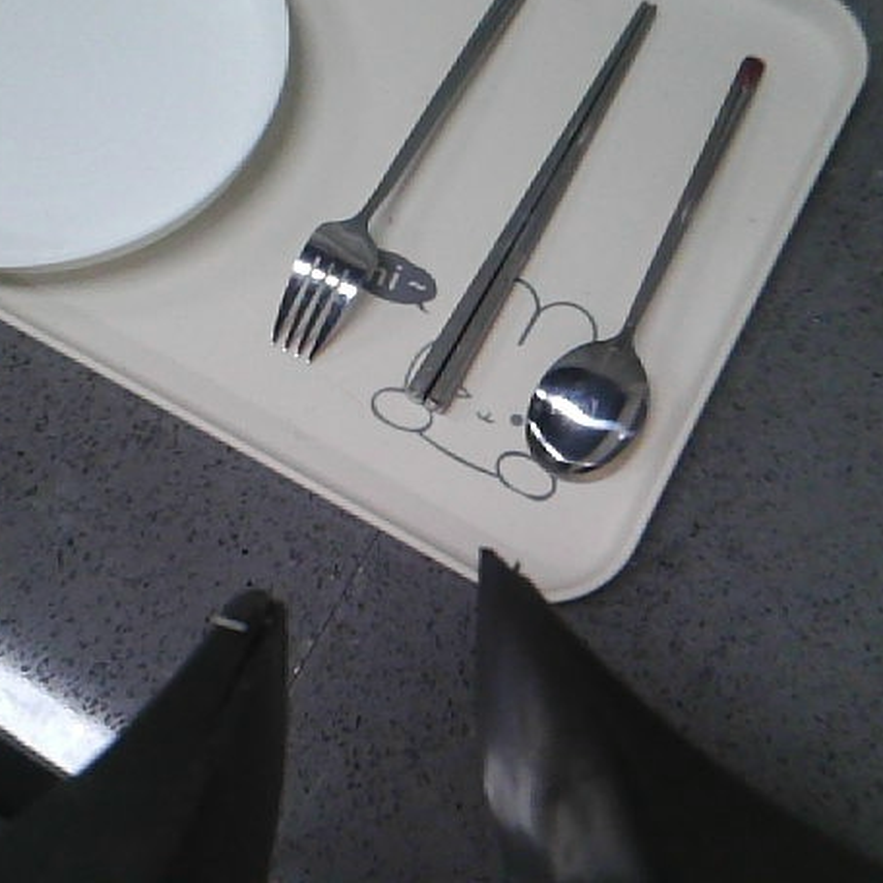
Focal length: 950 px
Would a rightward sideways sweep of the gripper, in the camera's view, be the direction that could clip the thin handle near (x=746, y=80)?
yes
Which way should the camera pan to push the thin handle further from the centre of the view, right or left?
left
